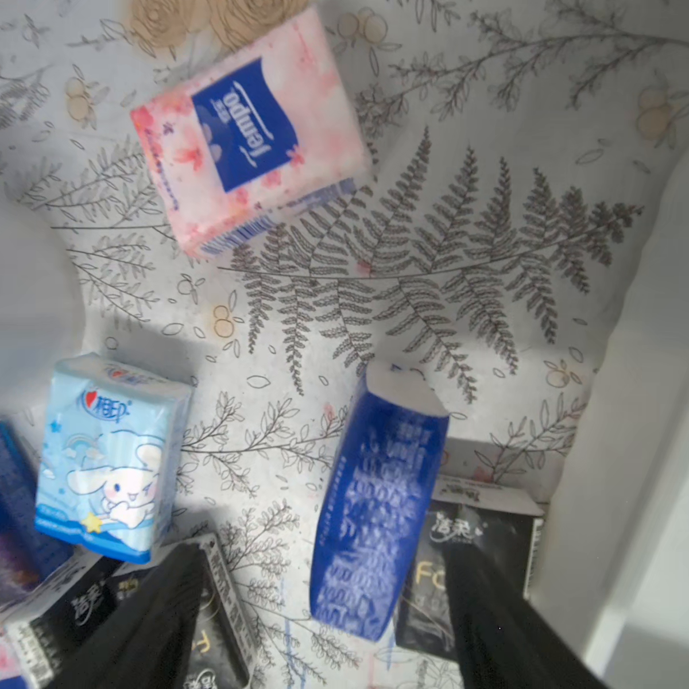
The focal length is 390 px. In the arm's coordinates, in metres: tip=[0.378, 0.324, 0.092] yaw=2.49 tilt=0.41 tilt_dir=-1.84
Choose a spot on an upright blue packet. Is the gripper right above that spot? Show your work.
Upright blue packet: pixel (375, 507)
Where the gripper would land: (338, 514)
Offset right in the image ≈ 0.011 m
Offset up in the image ≈ 0.002 m
Image right, in the arm's axes = (cos(yaw), sin(yaw)) = (cos(2.49), sin(2.49)) = (-0.795, 0.606)
Image up, in the arm's axes = (-sin(yaw), cos(yaw)) = (-0.606, -0.795)
Move = offset right * image right + offset up * image up = 0.011 * (-0.795, 0.606) + 0.002 * (-0.606, -0.795) = (-0.010, 0.005) m
New position = tip + move = (0.378, 0.324) + (-0.010, 0.005) = (0.368, 0.329) m
Length of the move = sqrt((-0.010)^2 + 0.005^2) = 0.011 m
Lined up (within 0.02 m)? 0.011 < 0.02, so yes
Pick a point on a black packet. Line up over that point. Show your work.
Black packet: pixel (488, 531)
Where the gripper would land: (338, 514)
Offset right in the image ≈ 0.051 m
Offset up in the image ≈ -0.017 m
Image right, in the arm's axes = (cos(yaw), sin(yaw)) = (cos(2.49), sin(2.49)) = (-0.795, 0.606)
Image up, in the arm's axes = (-sin(yaw), cos(yaw)) = (-0.606, -0.795)
Move = offset right * image right + offset up * image up = 0.051 * (-0.795, 0.606) + (-0.017) * (-0.606, -0.795) = (-0.030, 0.044) m
New position = tip + move = (0.378, 0.324) + (-0.030, 0.044) = (0.348, 0.368) m
Length of the move = sqrt((-0.030)^2 + 0.044^2) = 0.053 m
Lined up already (within 0.02 m)? 0.053 >= 0.02, so no
